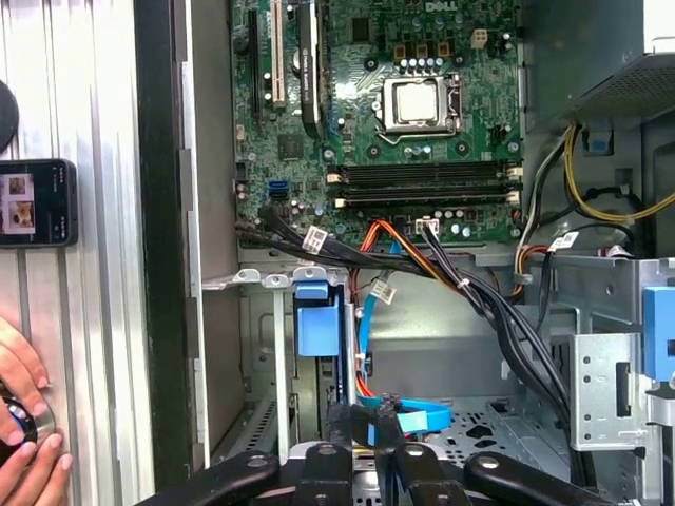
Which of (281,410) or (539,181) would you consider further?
(539,181)

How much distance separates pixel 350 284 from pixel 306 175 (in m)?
0.111

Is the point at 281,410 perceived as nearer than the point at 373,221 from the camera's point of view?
Yes

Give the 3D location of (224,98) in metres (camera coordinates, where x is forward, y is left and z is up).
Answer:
(0.341, 0.093, 0.131)

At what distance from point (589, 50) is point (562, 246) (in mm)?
126

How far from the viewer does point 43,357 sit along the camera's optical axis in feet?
1.283

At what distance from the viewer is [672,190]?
1.069 feet

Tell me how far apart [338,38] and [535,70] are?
0.167 metres

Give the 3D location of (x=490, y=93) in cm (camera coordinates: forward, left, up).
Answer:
(35.2, -13.0, 14.0)

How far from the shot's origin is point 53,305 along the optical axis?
38.9cm

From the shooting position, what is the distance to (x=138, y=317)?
387 millimetres

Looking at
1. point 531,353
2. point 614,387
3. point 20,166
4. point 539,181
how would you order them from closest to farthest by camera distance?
point 614,387, point 531,353, point 539,181, point 20,166

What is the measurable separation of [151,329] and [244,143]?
0.668 ft

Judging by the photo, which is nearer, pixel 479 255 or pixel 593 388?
pixel 593 388

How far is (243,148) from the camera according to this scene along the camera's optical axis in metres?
0.360

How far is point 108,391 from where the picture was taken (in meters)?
0.391

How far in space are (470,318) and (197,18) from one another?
323 millimetres

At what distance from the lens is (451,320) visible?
1.231 ft

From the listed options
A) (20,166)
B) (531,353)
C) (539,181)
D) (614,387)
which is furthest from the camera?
(20,166)

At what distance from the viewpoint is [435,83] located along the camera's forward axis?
35.1 centimetres

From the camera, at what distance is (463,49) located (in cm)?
35.2

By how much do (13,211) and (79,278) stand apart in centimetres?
8.3

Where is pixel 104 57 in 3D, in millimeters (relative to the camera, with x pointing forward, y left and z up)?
(380, 214, 185)
